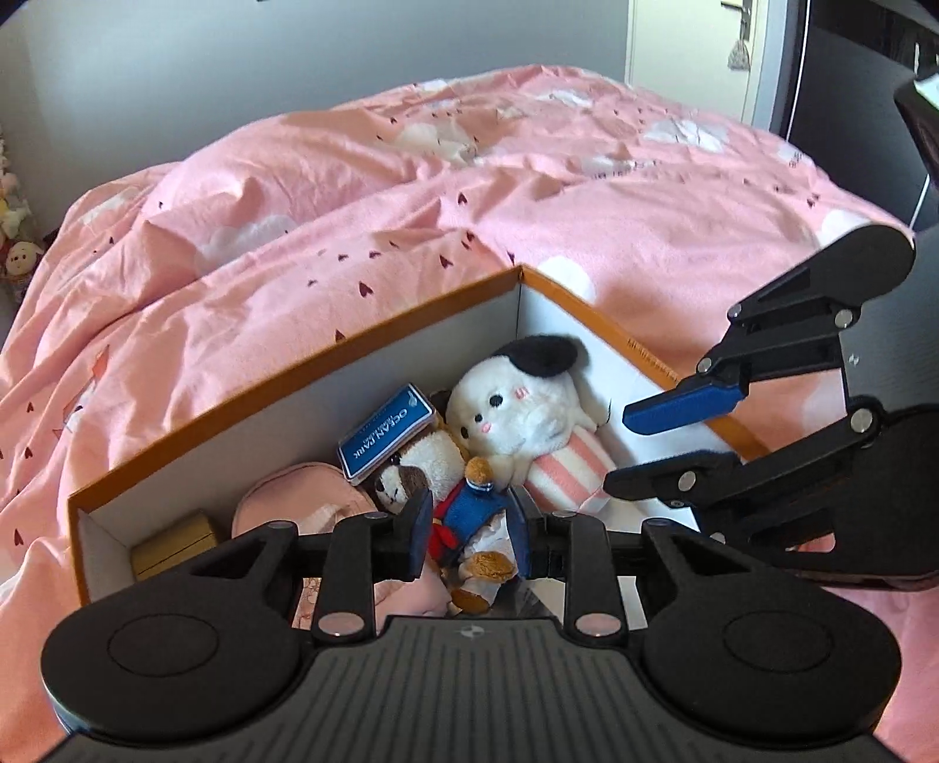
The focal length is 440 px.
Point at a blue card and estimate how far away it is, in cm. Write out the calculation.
Location: (387, 434)
Opposite edges: (341, 468), (426, 398)
Size in the image = sqrt((426 - 341)**2 + (468 - 398)**2) = 110 px
True size ~ 6.2 cm
Distance from the camera = focal length * true size / size in the image = 440 * 6.2 / 110 = 24.8 cm
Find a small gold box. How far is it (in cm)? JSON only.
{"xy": [174, 542], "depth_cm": 18.7}
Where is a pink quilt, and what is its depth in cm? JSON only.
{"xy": [410, 194], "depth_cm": 44.3}
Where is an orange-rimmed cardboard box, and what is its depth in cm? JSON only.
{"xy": [293, 375], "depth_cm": 20.0}
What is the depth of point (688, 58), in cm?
149.9
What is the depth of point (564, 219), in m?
0.334
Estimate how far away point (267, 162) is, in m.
0.440
